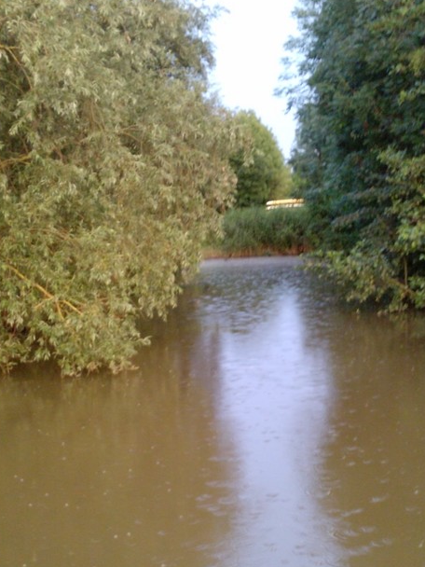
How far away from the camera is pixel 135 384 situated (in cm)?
1074

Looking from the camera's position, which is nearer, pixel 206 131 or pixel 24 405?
pixel 24 405

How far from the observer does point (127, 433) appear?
835 cm

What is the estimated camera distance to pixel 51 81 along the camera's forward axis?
931cm

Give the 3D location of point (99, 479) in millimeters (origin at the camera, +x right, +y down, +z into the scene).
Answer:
(-913, 1580, 6886)

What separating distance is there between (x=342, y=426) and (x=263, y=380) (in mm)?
2553

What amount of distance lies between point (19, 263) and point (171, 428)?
9.99 feet

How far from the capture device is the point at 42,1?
9.24m

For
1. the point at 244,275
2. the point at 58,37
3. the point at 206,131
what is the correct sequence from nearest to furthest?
1. the point at 58,37
2. the point at 206,131
3. the point at 244,275

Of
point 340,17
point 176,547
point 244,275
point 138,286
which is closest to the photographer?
point 176,547

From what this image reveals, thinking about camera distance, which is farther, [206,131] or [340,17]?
[340,17]

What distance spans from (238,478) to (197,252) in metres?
7.34

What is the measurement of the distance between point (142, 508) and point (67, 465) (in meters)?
1.39

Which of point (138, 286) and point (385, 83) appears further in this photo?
point (385, 83)

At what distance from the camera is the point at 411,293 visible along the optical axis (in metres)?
15.1

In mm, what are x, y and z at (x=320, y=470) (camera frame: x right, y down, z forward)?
(860, 1494, 6780)

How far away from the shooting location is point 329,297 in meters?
20.7

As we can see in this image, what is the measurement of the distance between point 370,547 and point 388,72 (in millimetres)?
12978

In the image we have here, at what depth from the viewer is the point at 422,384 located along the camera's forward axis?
9798 millimetres

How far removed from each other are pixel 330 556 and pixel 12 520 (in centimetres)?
233

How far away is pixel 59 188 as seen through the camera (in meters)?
9.83

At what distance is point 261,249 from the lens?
127ft

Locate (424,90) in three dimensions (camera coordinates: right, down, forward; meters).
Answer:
(3.34, -3.02, 13.71)
